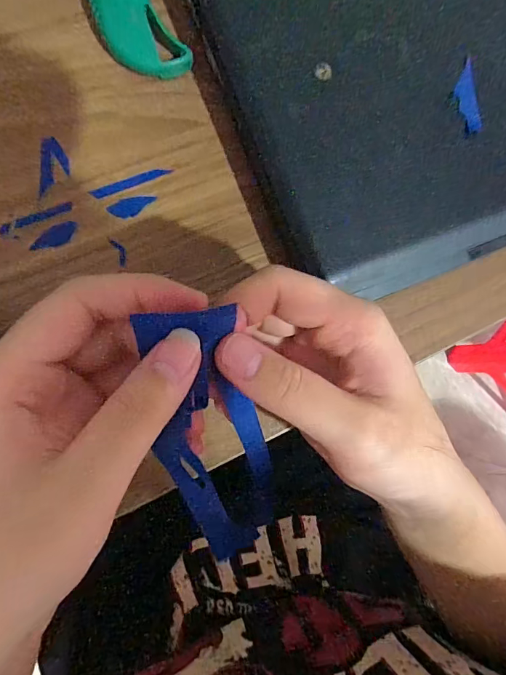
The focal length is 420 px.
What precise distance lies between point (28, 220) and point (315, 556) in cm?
31.4

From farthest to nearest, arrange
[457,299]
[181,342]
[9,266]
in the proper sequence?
1. [457,299]
2. [9,266]
3. [181,342]

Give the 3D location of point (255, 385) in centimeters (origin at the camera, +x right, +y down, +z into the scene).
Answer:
(0.1, 1.6, 14.1)

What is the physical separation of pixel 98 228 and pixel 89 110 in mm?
71

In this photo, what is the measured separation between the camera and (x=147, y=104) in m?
0.25

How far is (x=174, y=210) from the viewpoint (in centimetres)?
24.5

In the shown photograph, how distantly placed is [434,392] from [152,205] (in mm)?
1065

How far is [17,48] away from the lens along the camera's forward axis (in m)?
0.24

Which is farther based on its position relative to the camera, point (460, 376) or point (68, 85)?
point (460, 376)

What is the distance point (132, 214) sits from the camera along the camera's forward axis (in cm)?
24.3

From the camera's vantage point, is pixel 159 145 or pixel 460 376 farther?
pixel 460 376

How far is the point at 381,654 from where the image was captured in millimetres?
231

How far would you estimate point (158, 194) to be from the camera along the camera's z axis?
0.24 metres

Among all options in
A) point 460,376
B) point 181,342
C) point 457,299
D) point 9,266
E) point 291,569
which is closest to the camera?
point 181,342

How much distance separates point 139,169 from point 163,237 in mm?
42

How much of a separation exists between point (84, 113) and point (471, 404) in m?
1.13

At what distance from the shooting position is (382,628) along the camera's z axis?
0.841 feet

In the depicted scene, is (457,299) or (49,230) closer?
(49,230)

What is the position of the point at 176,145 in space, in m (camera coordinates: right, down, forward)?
(-0.046, -0.115, 0.250)

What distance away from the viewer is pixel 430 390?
1130 mm

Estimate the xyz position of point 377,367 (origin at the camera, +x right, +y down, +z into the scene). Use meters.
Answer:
(0.046, 0.011, 0.156)

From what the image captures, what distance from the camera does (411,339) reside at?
0.879 ft

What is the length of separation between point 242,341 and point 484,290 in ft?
0.68
